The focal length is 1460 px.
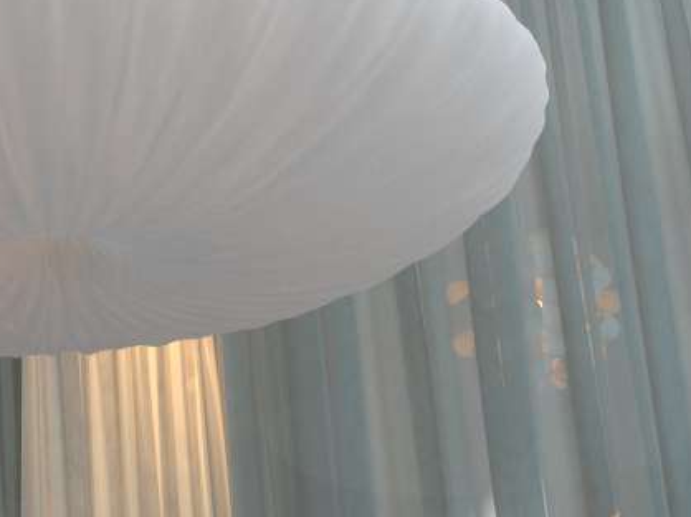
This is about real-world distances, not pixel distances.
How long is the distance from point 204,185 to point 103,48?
298 mm

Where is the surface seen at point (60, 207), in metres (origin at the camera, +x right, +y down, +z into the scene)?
(-0.36, -0.06, 1.83)

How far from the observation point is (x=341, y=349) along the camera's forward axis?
10.4 ft

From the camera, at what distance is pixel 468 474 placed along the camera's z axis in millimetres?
2987

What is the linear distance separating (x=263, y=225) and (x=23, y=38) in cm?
52

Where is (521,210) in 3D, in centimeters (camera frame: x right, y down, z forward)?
(37, -10, 309)

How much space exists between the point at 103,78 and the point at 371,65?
1.04ft

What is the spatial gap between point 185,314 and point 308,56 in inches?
30.0

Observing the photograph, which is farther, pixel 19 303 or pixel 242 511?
pixel 242 511

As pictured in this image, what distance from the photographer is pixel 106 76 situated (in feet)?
5.27

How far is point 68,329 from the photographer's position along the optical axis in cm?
233

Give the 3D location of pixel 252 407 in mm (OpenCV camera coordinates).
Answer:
(-207, 330, 3233)

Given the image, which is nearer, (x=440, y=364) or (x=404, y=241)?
(x=404, y=241)

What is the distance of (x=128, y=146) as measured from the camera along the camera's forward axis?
1712 millimetres

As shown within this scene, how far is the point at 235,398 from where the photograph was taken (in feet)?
10.7

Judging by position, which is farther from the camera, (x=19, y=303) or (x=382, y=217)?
(x=19, y=303)

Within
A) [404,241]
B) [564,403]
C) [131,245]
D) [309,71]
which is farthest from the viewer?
[564,403]

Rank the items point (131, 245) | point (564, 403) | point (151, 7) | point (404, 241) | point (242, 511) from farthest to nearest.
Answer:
1. point (242, 511)
2. point (564, 403)
3. point (404, 241)
4. point (131, 245)
5. point (151, 7)

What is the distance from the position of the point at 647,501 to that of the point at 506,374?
15.4 inches

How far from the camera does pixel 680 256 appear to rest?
292 centimetres

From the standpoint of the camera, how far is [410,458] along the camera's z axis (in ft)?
10.0

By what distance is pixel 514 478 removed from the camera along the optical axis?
9.67 ft

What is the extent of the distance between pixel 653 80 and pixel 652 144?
0.14 meters
